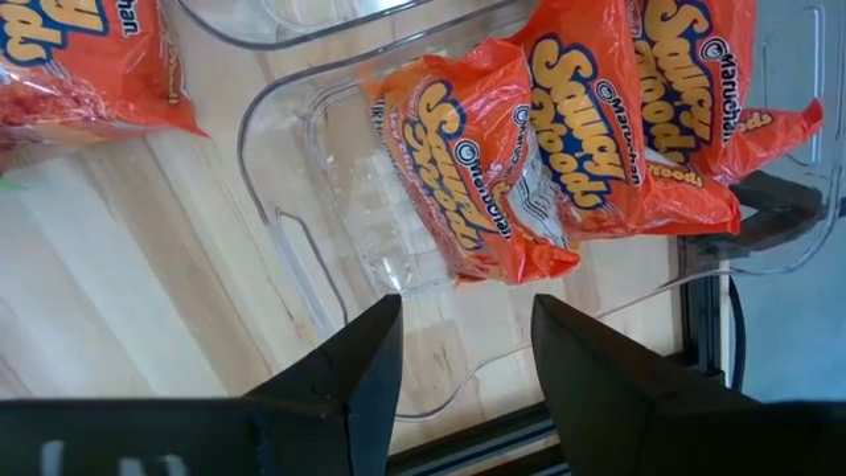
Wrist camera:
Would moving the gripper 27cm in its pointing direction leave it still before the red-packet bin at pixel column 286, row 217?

no

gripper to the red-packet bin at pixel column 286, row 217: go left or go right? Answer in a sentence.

Aligning the TCP with the red-packet bin at pixel column 286, row 217 requires a shift to the left.

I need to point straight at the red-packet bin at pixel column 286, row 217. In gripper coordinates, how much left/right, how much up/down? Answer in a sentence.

Aligning the claw with the red-packet bin at pixel column 286, row 217 in gripper coordinates takes 10.1cm left and 2.7cm down.

